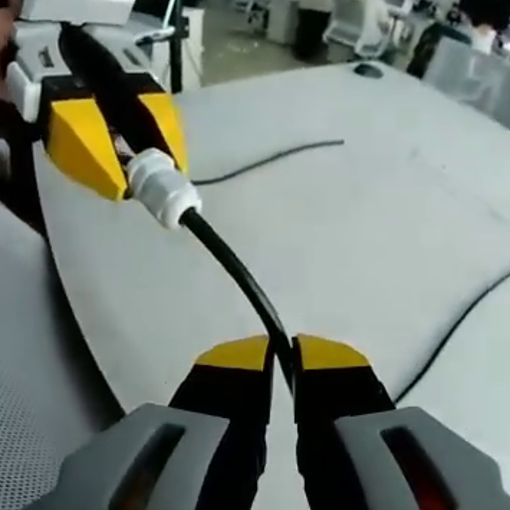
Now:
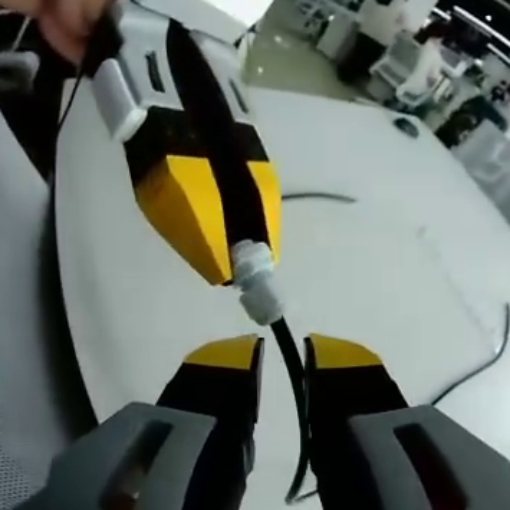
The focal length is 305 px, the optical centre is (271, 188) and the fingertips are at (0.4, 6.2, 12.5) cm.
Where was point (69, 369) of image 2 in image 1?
[92, 376]
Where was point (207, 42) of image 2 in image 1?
[98, 29]
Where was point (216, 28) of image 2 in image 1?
[99, 15]
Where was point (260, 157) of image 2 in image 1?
[154, 91]
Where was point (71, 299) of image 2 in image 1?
[81, 318]
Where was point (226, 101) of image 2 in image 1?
[116, 60]
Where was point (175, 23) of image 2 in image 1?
[66, 24]
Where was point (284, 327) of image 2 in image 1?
[208, 230]
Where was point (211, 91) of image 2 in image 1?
[100, 56]
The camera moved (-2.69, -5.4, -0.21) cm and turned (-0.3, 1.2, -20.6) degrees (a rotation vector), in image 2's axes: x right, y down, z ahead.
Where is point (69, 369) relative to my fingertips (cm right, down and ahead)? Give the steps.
Match in image 1: (92, 376)
Lens distortion: too large to triangulate
Depth by eye ≈ 18.9 cm
Right of the camera ≈ -17.9 cm
Down from the camera ≈ 16.0 cm
From the fingertips = (right, down, depth) - fingertips = (-17.9, 16.0, 18.9) - (0.4, 6.2, 12.5) = (-18.3, 9.8, 6.4) cm
Would the fingertips close on that exact spot? no
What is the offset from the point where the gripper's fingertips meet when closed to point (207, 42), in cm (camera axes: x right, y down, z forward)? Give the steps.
Match in image 1: (98, 29)
Lens distortion: too large to triangulate
Depth by eye ≈ 14.2 cm
Right of the camera ≈ -3.3 cm
Down from the camera ≈ -7.6 cm
From the fingertips = (right, down, depth) - fingertips = (-3.3, -7.6, 14.2) - (0.4, 6.2, 12.5) = (-3.7, -13.8, 1.7) cm
Would the fingertips close on that exact spot? no
